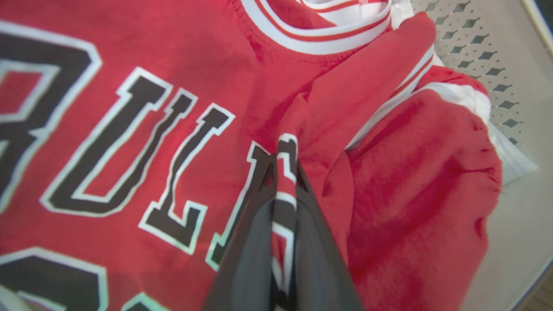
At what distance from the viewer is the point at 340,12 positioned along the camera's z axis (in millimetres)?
145

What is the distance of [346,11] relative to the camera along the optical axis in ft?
0.477

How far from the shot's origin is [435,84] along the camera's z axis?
0.406ft

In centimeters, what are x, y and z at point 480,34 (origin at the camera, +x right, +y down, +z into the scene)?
(13.7, -7.6, 13.5)

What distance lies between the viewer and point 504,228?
118mm

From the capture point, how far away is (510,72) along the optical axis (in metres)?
0.130

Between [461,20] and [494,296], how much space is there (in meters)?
0.170

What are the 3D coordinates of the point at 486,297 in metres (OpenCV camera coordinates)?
(0.106, 0.077, 0.098)

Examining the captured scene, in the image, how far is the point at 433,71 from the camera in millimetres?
138

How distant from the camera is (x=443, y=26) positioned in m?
0.152

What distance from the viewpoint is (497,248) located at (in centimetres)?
11.3

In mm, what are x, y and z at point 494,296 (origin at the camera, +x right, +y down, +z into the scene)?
(109, 75, 97)

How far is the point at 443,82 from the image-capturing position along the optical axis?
0.132 metres
